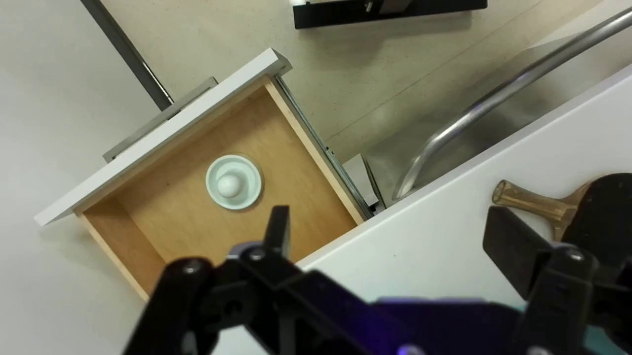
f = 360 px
Seen from the camera, of the point at column 42, row 260 and the white counter at pixel column 419, row 251 the further one is the point at column 42, row 260.
The segment joining the white counter at pixel column 419, row 251 and the open wooden drawer at pixel column 162, row 135 has a length of 16.3 inches.
Taking depth into account, the point at column 367, row 26 and the curved metal bar at pixel column 474, row 111 are 36.0 inches apart.
Between the curved metal bar at pixel column 474, row 111 and the point at column 593, row 214, the one more in the foreground is the point at column 593, row 214.
Depth-wise, of the point at column 444, row 138 and the point at column 250, row 104, the nearer is the point at column 444, row 138.
